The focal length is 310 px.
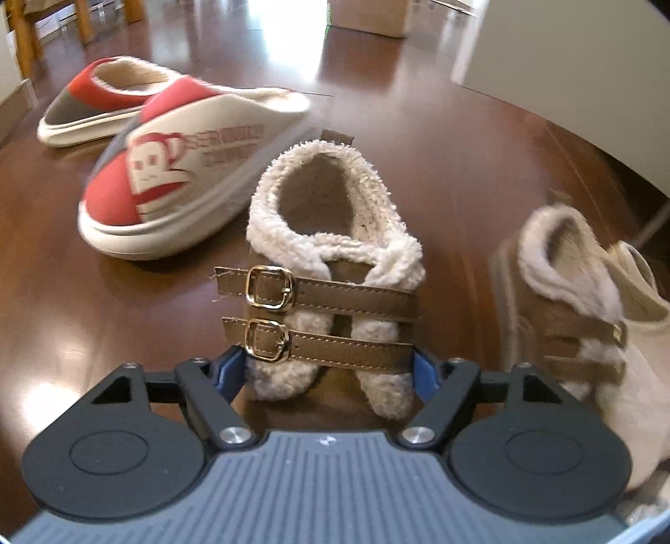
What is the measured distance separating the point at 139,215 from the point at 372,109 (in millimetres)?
300

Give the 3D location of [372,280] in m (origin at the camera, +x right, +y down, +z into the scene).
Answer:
(0.015, 0.001, 0.123)

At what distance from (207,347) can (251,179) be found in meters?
0.138

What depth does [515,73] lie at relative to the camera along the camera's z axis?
18.2 cm

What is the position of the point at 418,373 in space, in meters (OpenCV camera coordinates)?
(0.033, 0.037, 0.117)

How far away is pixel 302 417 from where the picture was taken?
0.169 metres

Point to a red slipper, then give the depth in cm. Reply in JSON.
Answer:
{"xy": [167, 188], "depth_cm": 19.2}

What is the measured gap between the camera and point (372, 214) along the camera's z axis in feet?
0.469

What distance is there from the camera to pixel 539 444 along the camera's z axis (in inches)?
1.84

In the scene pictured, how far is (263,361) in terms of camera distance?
0.390 feet

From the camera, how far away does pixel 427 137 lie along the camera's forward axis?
33.2cm

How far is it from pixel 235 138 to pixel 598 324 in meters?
0.274

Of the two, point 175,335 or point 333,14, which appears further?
point 333,14

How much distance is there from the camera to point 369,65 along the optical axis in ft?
1.453

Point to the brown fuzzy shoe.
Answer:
(330,234)

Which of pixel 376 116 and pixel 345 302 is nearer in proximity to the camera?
pixel 345 302

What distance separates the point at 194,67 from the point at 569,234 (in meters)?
0.576

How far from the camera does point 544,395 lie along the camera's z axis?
7.1cm

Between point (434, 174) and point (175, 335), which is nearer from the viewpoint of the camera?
point (175, 335)
